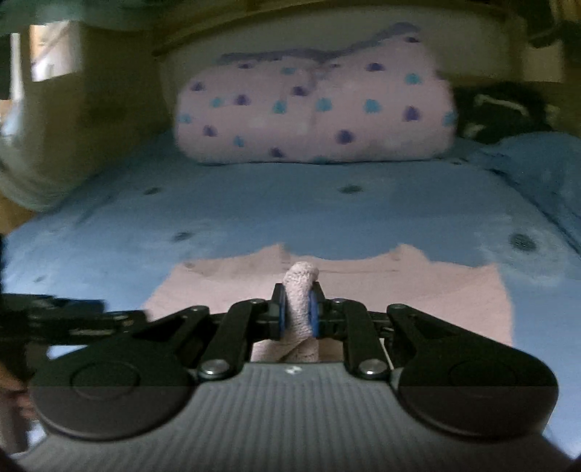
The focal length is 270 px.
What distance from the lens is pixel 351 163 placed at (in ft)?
2.370

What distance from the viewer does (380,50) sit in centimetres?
62.6

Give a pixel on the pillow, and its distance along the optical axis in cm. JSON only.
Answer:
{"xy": [312, 113], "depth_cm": 66.9}

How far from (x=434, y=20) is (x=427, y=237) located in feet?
3.897

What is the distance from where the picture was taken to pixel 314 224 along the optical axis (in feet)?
1.513

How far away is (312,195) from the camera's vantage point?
1.886 ft

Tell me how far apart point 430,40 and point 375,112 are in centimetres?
78.9

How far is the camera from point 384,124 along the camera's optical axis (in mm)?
624

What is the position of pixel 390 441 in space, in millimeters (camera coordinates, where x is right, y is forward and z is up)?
(17, 34, -38)

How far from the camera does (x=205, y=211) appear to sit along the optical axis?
22.42 inches

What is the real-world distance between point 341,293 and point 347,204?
0.246 m

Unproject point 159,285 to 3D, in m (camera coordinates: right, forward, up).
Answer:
(-0.188, 0.337, -0.082)

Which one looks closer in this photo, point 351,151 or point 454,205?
point 454,205

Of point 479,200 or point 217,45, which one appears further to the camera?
point 217,45

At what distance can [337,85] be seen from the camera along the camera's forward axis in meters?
0.639

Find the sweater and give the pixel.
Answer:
(418,301)

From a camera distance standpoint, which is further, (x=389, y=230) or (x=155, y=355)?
(x=389, y=230)

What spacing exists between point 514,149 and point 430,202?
14.08 inches

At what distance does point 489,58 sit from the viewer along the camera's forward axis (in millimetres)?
853
